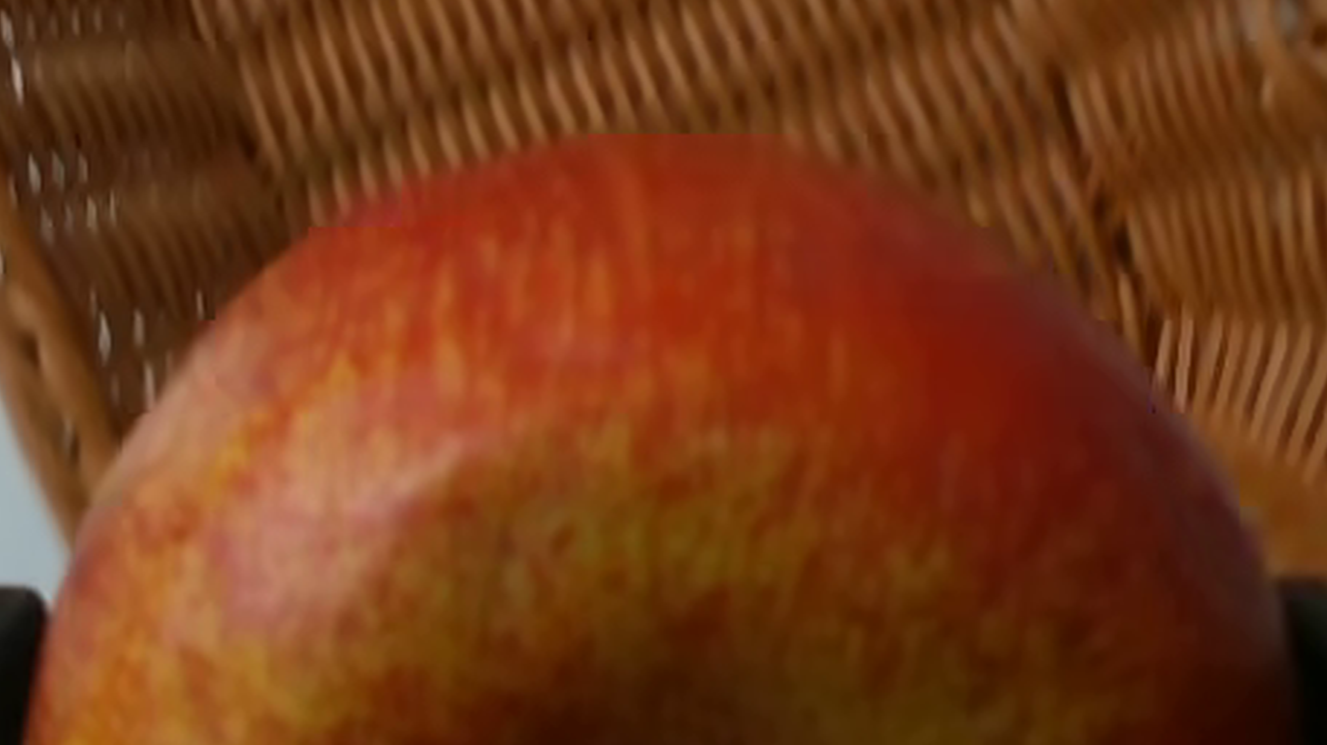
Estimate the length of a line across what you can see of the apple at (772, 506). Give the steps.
True size ≈ 6.2 cm
Edge pixels: (94, 506), (1235, 506)
Size in the image = 1235 - 94 = 1141 px
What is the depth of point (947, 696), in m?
0.09
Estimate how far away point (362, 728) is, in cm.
8.3
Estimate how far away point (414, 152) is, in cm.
30.8
